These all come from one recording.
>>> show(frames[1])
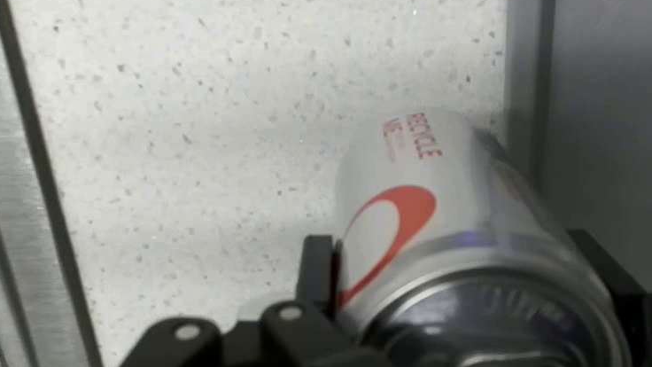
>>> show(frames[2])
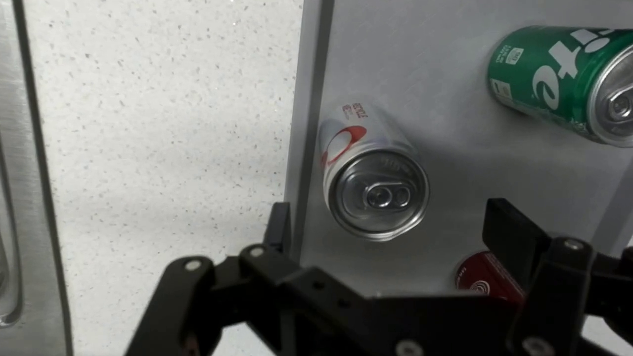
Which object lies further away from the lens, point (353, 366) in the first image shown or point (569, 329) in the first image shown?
Point (569, 329) in the first image shown
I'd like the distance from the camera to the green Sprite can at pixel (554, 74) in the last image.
19.4 cm
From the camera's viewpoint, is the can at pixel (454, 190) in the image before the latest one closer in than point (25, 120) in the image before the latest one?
Yep
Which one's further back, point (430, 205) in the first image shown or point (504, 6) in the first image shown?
Point (504, 6) in the first image shown
